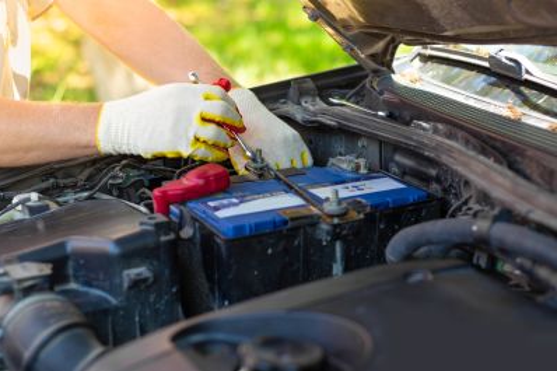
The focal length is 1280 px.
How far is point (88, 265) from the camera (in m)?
1.106
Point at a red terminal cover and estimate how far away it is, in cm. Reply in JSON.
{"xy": [192, 186], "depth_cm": 120.0}
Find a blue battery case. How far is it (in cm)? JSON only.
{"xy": [277, 198], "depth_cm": 119.1}
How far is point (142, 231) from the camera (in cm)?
111.2
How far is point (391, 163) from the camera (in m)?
1.282
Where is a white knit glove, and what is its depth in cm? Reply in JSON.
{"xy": [170, 123], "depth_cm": 133.0}
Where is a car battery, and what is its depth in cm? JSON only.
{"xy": [294, 231], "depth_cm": 114.0}
